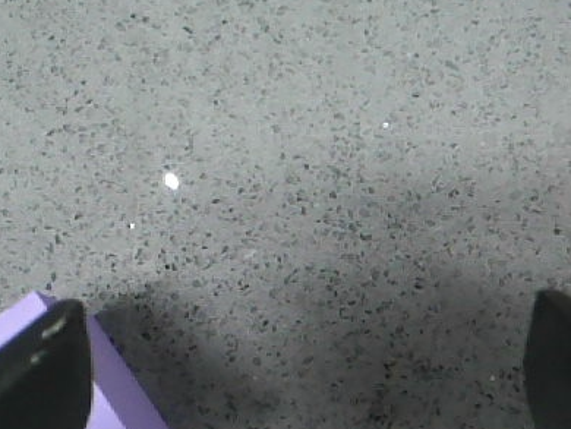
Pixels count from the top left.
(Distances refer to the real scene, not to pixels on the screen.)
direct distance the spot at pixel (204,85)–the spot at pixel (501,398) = 6.2 inches
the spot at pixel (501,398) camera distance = 9.9 inches
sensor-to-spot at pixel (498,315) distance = 10.1 inches
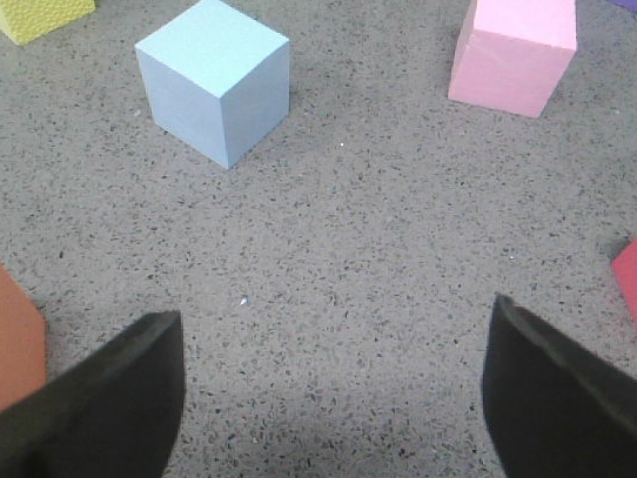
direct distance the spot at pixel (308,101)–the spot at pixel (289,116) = 0.7 inches
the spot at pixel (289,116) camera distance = 14.6 inches
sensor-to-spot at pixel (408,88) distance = 15.4 inches
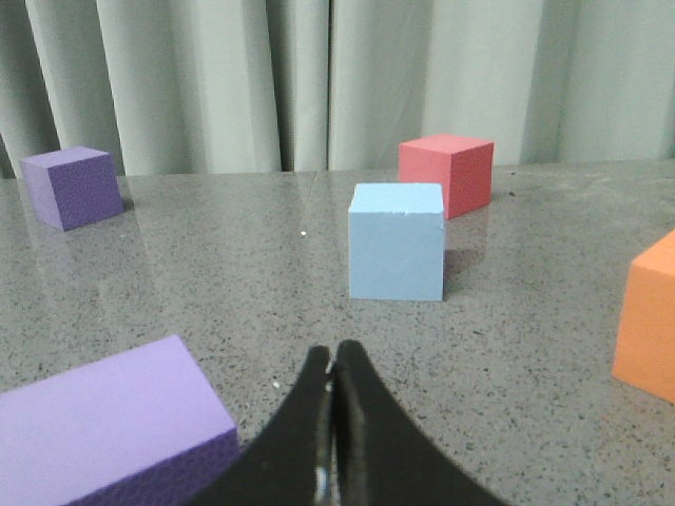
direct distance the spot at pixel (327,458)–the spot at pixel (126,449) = 3.7 inches
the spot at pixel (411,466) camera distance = 2.7 inches
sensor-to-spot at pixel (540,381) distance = 10.1 inches
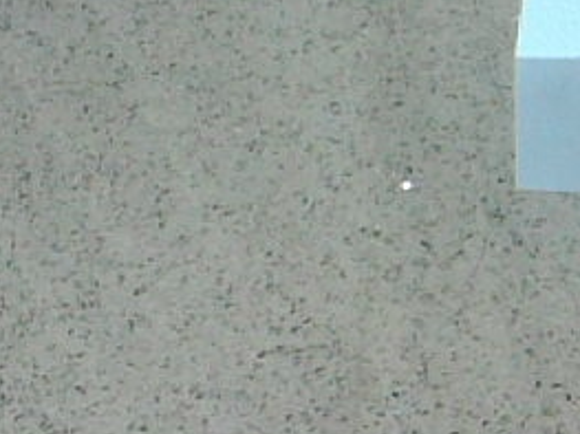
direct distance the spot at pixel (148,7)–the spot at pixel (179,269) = 5.3 inches
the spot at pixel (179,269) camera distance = 14.6 inches
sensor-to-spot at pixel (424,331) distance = 13.3 inches
